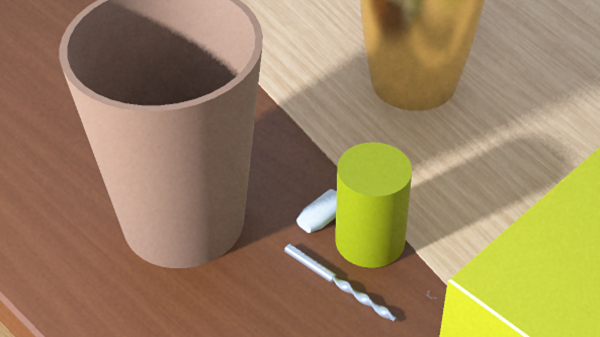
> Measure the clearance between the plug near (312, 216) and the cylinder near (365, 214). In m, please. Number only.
0.004
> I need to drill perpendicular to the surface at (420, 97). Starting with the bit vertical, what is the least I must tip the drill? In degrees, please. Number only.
79
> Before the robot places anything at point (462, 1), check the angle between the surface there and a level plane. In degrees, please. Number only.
87
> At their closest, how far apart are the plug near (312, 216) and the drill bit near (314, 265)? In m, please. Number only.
0.011
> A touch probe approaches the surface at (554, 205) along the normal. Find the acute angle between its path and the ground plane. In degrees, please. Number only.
90
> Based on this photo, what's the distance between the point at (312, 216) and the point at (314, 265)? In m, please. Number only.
0.026
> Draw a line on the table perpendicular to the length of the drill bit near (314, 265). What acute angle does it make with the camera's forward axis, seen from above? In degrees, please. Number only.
40
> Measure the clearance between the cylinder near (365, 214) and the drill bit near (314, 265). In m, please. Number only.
0.010
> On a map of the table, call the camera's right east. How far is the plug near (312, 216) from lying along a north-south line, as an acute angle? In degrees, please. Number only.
45
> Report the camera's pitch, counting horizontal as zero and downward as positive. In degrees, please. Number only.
46
